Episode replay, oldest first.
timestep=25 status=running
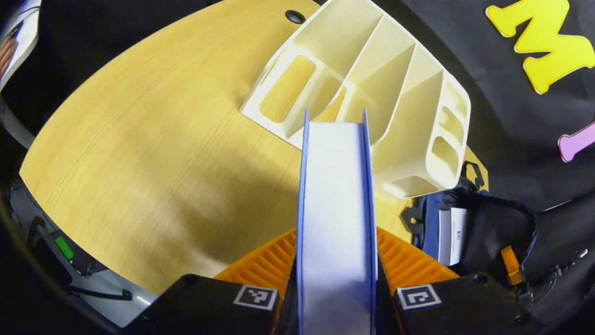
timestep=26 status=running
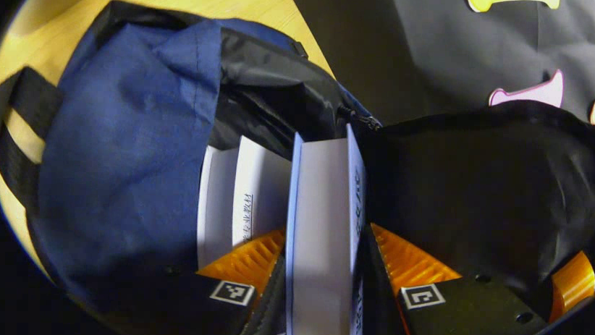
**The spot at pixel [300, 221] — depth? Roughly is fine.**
I'd say 11 centimeters.

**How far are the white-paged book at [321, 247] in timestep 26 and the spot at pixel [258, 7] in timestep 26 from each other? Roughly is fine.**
Just about 37 centimeters.

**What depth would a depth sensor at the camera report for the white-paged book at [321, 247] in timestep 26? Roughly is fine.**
10 centimeters from the camera.

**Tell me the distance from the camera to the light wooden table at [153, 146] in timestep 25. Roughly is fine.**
The camera is 26 centimeters from the light wooden table at [153, 146] in timestep 25.

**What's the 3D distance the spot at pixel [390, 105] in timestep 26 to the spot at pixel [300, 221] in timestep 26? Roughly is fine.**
Just about 47 centimeters.

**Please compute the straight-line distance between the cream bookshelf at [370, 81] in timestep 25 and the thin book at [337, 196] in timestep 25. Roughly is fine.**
Approximately 35 centimeters.

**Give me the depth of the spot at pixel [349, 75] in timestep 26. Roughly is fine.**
Its depth is about 43 centimeters.

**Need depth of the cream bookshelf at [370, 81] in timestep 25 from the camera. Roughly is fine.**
38 centimeters.

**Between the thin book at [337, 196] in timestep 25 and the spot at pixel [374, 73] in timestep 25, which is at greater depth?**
My answer is the spot at pixel [374, 73] in timestep 25.

